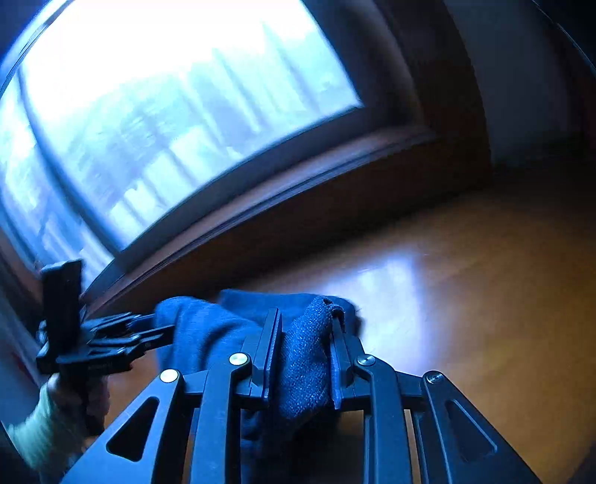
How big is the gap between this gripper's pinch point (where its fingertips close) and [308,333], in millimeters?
33

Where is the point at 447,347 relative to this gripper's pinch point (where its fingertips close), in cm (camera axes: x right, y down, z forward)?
(11.6, 3.8, 1.3)

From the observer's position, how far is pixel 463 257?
0.609ft

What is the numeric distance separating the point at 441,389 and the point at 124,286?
56.9 cm

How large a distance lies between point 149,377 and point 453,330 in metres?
0.44

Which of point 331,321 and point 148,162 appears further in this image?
point 148,162

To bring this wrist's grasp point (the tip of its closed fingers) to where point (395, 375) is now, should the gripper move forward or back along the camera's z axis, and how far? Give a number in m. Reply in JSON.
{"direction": "back", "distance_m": 0.064}

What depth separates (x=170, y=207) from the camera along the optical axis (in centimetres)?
43.1

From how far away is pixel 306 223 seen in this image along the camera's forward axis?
0.986 ft

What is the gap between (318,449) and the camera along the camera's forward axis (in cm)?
13.0

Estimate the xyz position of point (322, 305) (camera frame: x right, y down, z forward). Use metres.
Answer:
(0.011, 0.025, 0.108)

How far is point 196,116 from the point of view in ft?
1.08

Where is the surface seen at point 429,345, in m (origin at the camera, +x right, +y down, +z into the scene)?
(0.106, 0.075, 0.152)

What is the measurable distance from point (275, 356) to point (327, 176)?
0.767ft

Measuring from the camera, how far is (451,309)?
0.529ft

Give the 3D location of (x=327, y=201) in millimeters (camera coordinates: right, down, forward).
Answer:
(36, -65, 283)

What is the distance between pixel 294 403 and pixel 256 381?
22mm

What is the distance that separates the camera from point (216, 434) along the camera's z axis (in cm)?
4.2

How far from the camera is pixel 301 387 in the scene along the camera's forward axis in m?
0.08

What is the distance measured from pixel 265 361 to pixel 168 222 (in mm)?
439

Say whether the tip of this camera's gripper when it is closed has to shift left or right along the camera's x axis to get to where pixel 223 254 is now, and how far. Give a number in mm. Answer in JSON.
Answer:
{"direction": "left", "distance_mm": 113}

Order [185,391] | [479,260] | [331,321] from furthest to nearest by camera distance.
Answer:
[479,260] > [331,321] > [185,391]

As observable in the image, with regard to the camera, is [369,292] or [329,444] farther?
[369,292]

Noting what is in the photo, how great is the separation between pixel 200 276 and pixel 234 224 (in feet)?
0.40

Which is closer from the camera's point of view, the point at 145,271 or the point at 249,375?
the point at 249,375

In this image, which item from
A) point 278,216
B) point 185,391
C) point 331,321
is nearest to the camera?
point 185,391

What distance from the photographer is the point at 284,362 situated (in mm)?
87
